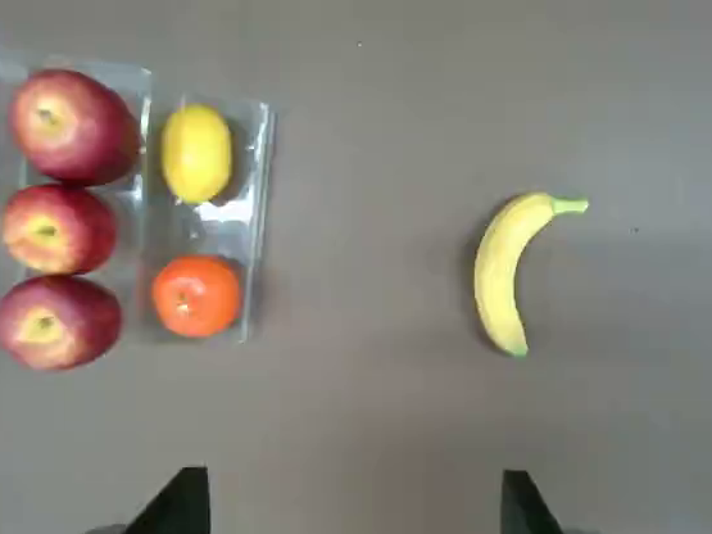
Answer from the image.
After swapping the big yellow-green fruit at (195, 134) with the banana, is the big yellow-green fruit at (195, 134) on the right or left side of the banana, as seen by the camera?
right
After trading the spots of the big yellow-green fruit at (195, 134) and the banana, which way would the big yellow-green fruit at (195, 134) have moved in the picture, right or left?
right
